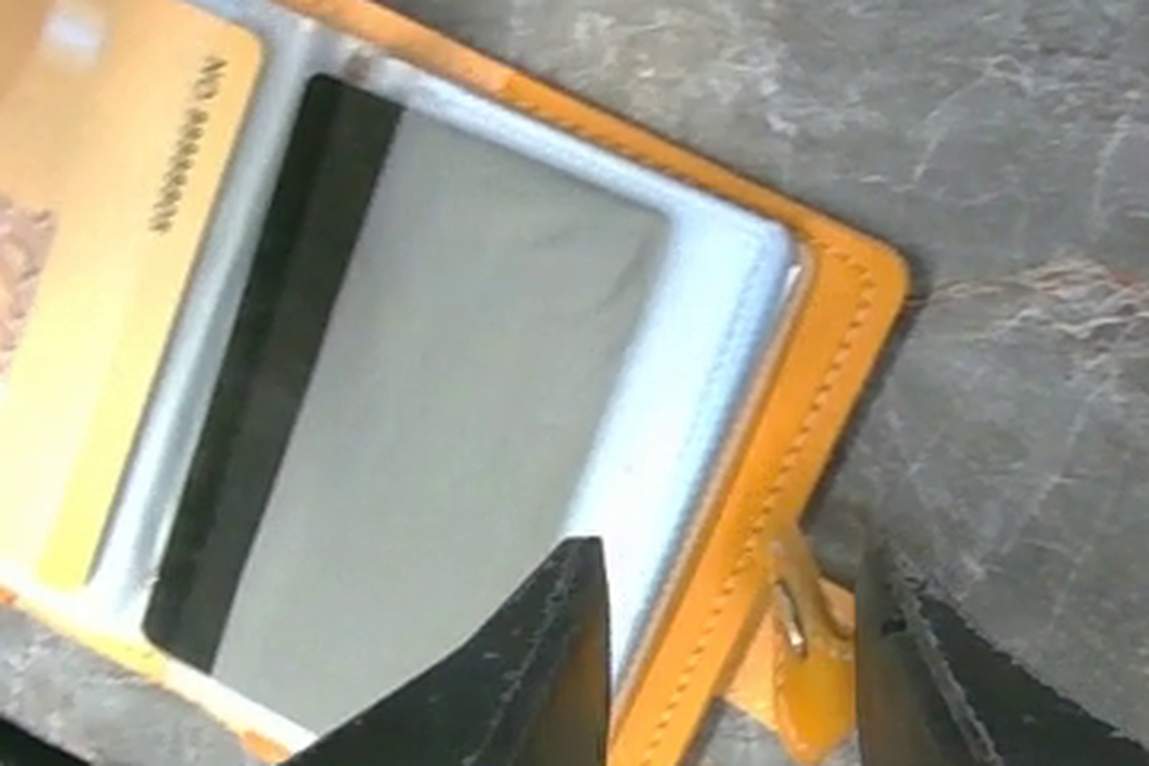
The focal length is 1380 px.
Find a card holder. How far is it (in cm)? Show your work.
Pixel: (371, 68)
Opposite edges: (114, 657), (412, 21)
Span in pixels = sqrt((412 - 114)^2 + (657 - 21)^2) = 702 px
Real span ≈ 10.0 cm
Depth = focal length * real span / span in pixels = 1380 * 10.0 / 702 = 19.7 cm
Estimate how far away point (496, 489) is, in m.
0.181
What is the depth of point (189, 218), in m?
0.186
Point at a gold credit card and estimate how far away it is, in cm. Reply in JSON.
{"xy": [62, 84], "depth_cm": 18.8}
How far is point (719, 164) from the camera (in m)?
0.179
